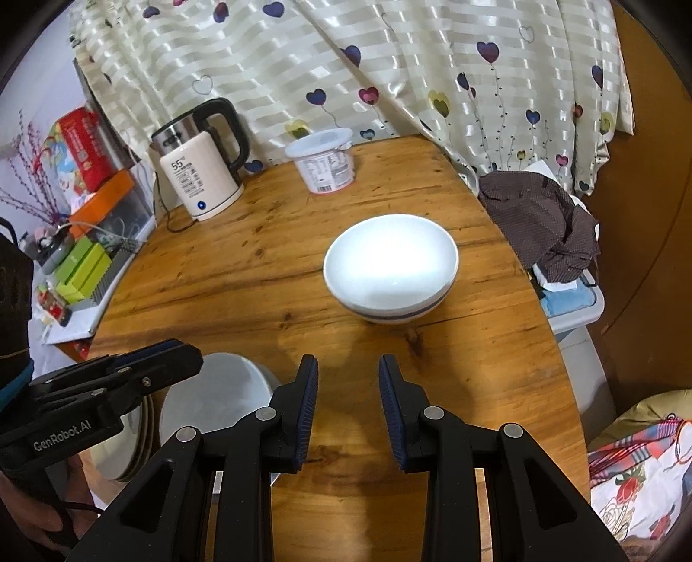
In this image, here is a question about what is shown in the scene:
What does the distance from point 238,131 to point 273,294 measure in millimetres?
383

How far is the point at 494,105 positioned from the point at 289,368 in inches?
30.71

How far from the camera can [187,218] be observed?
1.839ft

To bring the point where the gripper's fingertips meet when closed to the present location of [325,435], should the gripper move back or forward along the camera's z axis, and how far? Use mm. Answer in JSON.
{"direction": "forward", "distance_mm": 63}

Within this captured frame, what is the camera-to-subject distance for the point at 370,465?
16.9 centimetres

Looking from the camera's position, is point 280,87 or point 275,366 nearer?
point 275,366

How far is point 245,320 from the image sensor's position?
295 millimetres

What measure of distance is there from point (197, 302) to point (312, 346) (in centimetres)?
20.6

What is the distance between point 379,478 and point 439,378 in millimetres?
94

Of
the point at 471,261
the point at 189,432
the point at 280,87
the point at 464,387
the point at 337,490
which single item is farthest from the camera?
the point at 280,87

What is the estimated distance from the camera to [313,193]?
0.447 metres

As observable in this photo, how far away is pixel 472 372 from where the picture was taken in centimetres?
19.4

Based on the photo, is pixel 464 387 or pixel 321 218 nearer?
pixel 464 387

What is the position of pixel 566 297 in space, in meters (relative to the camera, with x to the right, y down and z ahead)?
(0.558, 0.010, 0.500)

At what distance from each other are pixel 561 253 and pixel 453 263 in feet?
1.682

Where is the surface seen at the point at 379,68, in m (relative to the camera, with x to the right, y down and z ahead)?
(0.067, -0.452, 0.390)

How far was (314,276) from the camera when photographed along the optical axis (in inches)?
12.16

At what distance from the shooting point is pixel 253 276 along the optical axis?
0.339 metres

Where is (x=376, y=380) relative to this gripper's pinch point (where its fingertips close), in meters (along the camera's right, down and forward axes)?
(0.025, 0.036, 0.084)

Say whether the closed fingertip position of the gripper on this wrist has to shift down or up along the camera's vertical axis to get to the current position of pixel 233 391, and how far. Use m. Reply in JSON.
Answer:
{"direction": "down", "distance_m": 0.035}

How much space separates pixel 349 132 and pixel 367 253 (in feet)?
0.853

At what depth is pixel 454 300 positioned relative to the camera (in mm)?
241

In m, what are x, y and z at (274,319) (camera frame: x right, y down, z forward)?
(-0.078, 0.029, 0.284)

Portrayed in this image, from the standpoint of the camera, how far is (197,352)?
135 mm

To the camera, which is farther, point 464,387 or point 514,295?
point 514,295

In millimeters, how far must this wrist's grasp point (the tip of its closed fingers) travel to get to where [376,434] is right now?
94

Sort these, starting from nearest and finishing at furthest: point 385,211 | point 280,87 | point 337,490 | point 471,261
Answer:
point 337,490 < point 471,261 < point 385,211 < point 280,87
